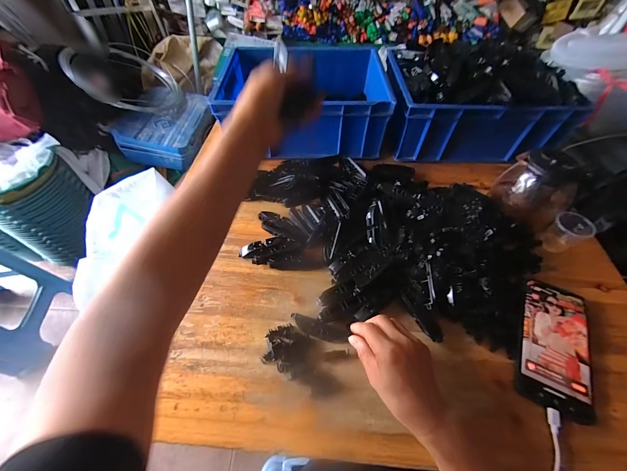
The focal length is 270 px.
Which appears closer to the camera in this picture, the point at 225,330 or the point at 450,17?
the point at 225,330

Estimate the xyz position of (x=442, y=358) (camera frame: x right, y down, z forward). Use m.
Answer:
(0.159, 0.151, 0.333)

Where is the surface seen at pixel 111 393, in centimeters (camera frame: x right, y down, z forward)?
(-12.9, 10.1, 17.3)

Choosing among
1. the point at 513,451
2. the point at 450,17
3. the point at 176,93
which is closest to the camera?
the point at 513,451

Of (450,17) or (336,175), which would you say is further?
(450,17)

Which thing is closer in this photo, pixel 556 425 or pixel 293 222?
pixel 556 425

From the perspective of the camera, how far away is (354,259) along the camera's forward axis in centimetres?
41.6

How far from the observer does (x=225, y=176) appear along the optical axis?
0.255 meters

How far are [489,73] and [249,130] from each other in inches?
18.81

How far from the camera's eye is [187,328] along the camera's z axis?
0.368 metres

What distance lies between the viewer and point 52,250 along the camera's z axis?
108.1 centimetres

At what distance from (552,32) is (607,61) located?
1.411 metres

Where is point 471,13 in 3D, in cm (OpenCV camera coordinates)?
(98.2, -138.0, 168.5)

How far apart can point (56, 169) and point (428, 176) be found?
1.241 m

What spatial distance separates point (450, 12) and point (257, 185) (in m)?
1.974

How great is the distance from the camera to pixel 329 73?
2.137 feet

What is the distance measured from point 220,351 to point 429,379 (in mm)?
248

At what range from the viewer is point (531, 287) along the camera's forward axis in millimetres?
383

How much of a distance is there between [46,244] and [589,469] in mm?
1540

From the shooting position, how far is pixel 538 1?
5.495 ft

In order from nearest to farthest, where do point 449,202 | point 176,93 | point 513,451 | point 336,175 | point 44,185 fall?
point 513,451
point 449,202
point 336,175
point 44,185
point 176,93

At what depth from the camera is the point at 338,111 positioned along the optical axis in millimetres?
503

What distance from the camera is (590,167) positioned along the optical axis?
76.0 cm
